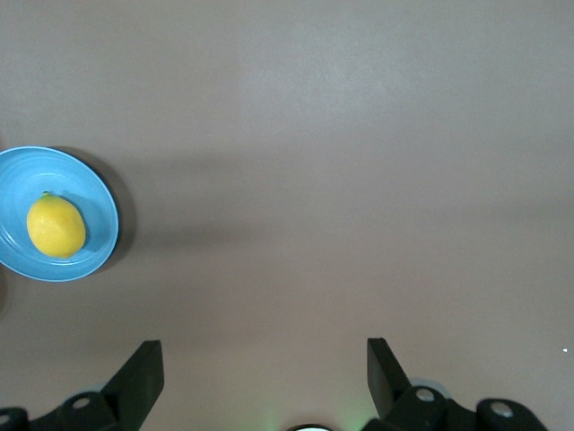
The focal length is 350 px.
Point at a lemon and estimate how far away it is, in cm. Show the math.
Pixel: (56, 228)
Edge pixels: (33, 204), (78, 249)
Apparent size = sqrt((78 - 33)**2 + (249 - 204)**2) = 64 px
Actual size ~ 8.0 cm
Distance from the camera = focal length * actual size / apparent size = 350 * 8.0 / 64 = 43.8 cm
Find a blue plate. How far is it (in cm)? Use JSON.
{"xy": [32, 171], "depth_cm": 48.0}
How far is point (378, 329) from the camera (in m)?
0.60
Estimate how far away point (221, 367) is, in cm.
60.4
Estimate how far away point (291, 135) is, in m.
0.50
